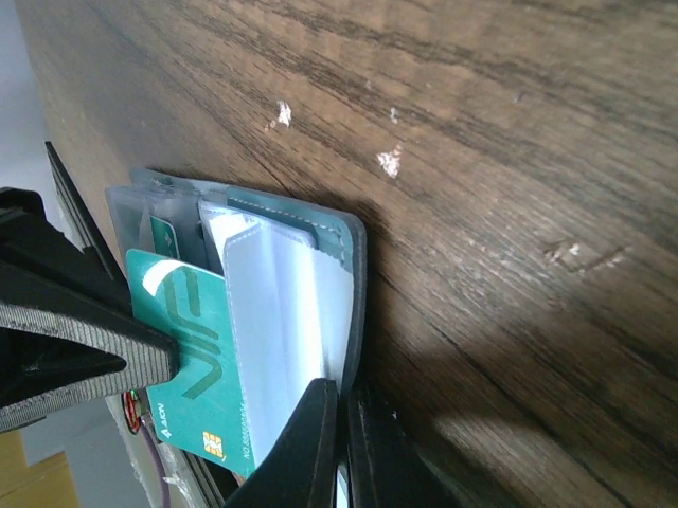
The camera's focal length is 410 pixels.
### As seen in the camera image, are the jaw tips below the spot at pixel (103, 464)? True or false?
False

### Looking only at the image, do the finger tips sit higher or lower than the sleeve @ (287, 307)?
Lower

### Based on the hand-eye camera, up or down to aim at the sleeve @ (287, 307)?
up

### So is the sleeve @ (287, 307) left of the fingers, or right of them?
left

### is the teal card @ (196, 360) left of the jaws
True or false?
True

